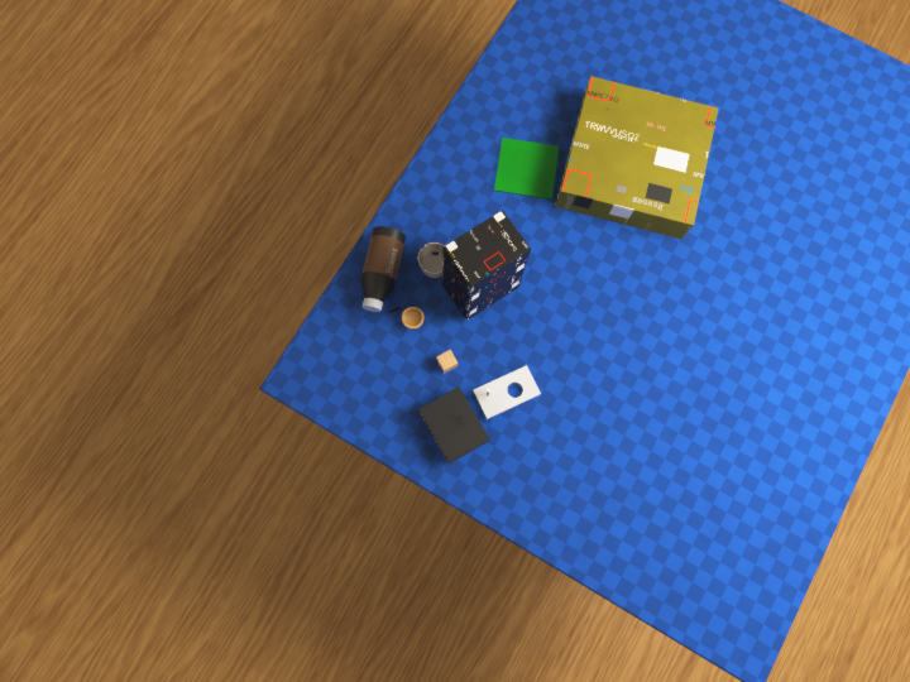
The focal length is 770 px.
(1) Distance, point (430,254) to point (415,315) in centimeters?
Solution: Approx. 10.6 cm.
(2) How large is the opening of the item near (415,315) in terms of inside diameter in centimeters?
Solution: Approx. 2.9 cm.
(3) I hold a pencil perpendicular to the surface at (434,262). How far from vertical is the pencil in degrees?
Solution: Approx. 0 deg.
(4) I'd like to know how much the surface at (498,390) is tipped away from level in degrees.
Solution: Approx. 0 deg.
